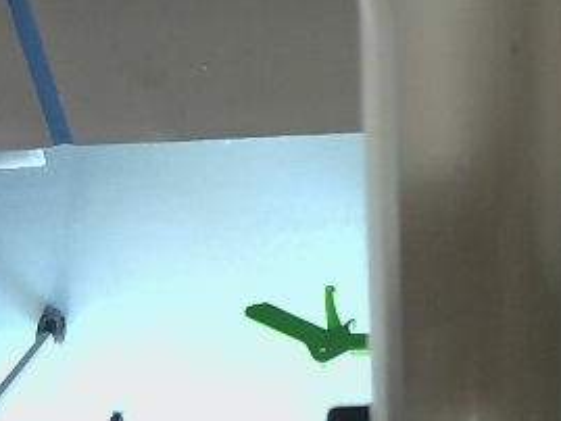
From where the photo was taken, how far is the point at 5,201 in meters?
1.62

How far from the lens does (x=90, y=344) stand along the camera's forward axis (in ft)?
5.96

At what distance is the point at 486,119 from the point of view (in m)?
0.14

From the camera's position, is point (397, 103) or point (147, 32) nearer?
point (397, 103)

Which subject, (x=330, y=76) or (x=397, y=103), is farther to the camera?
(x=330, y=76)

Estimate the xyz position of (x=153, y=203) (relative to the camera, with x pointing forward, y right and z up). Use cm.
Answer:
(161.6, -20.5, 1.1)

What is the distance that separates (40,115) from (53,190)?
112.7 centimetres

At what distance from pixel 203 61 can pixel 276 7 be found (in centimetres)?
4.6

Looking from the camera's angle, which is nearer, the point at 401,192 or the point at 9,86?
the point at 401,192

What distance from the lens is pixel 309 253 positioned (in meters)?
1.68

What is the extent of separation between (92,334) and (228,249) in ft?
1.06

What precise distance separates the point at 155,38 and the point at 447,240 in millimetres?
360

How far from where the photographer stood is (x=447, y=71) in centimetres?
13.5

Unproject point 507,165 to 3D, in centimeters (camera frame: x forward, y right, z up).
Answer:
(13.5, 3.2, 0.6)

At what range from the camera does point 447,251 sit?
137 millimetres

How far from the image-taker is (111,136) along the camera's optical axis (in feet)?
1.69

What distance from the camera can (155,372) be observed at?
1.86 meters

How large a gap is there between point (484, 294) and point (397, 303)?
0.042 feet

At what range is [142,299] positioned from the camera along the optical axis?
5.727 ft

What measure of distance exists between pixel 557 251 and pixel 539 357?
16mm

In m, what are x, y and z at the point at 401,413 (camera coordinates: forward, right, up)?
(0.140, 0.018, -0.030)
